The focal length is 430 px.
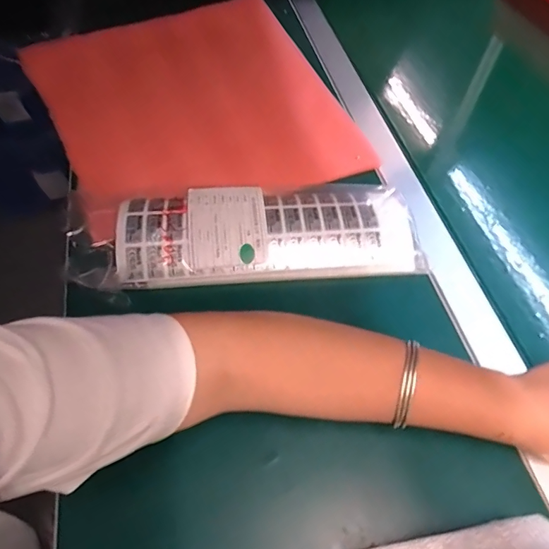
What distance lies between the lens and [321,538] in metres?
0.310

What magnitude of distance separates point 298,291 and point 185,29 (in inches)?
20.00

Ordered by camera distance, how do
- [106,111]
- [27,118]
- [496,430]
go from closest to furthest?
[496,430] → [106,111] → [27,118]

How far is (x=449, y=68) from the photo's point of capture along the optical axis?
147.7 centimetres

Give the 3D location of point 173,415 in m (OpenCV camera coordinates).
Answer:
(-0.058, 0.081, 0.244)

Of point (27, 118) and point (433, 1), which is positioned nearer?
point (27, 118)

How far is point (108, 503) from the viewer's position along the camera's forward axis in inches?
11.50

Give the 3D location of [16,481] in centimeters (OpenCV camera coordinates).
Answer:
(-14.0, 11.3, 23.4)

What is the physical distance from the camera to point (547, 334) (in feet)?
1.265

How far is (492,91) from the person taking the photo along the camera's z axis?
1.001 m

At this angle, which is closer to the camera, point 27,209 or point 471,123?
point 471,123

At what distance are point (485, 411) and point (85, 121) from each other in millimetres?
1002

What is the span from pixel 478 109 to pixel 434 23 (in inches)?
19.05

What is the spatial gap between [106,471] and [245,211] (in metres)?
0.250

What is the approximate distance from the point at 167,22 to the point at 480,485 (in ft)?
2.356

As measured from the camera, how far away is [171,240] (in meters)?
0.403

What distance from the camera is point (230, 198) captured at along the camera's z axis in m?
0.428

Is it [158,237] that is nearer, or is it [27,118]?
[158,237]

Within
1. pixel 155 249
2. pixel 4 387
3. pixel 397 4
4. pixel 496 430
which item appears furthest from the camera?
pixel 397 4

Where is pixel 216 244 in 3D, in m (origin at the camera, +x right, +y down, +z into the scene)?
(-0.054, -0.028, 0.405)

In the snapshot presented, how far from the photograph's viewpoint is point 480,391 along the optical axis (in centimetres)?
30.8

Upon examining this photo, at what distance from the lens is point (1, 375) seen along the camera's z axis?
0.187 m
